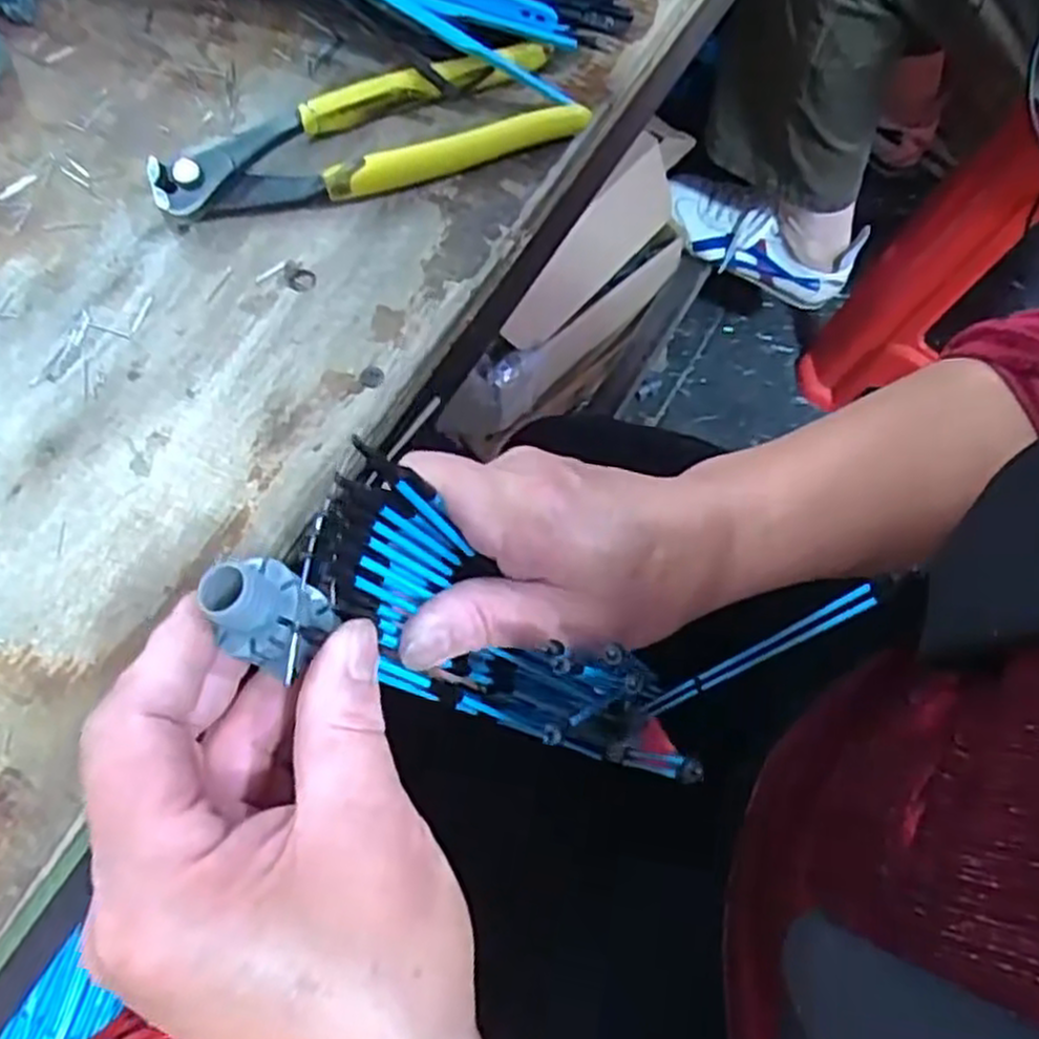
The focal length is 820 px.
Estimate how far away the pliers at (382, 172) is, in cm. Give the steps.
Edges: (167, 215), (576, 103)
Actual size across the line of sight ≈ 16.5 cm
Size in the image = √((576 − 167)² + (215 − 103)²) = 424 px
Distance from the camera = focal length × actual size / size in the image = 820 × 16.5 / 424 = 31.9 cm
